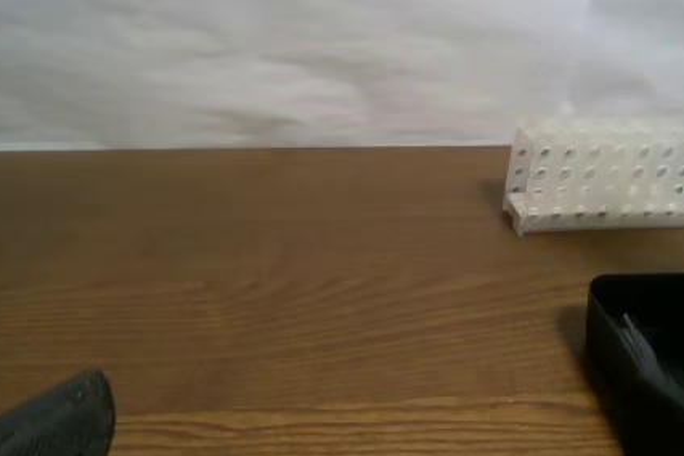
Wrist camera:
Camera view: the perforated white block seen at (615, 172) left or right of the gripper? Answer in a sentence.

In this image, the perforated white block seen at (615, 172) sits on the gripper's right.

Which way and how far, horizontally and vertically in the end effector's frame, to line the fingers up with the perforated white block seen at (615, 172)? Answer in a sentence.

The in-plane displacement from the gripper axis to the perforated white block seen at (615, 172) amounts to 209 mm right and 95 mm down.

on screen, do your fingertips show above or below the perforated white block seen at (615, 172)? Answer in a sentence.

The fingertips appear below the perforated white block seen at (615, 172) in the photo.

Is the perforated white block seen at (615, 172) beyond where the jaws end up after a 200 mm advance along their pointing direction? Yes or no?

yes

